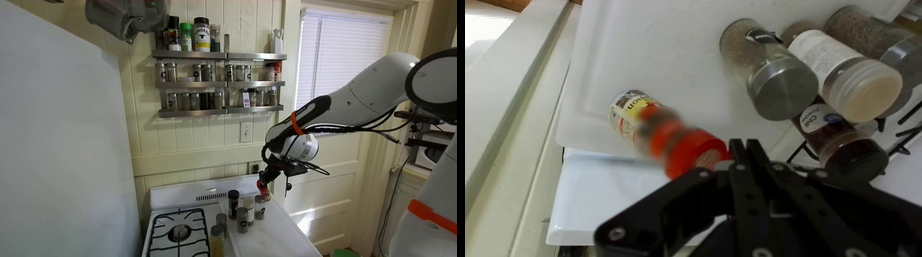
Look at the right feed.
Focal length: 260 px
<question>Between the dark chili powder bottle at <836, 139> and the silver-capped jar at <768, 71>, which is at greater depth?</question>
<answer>dark chili powder bottle</answer>
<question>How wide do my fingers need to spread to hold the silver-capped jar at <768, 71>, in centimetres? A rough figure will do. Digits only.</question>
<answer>4</answer>
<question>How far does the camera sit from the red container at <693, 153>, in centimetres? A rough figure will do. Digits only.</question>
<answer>17</answer>
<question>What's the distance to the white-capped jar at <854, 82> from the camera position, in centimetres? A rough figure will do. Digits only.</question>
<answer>18</answer>
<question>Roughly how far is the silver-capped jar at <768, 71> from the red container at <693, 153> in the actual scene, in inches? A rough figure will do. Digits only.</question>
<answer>3</answer>
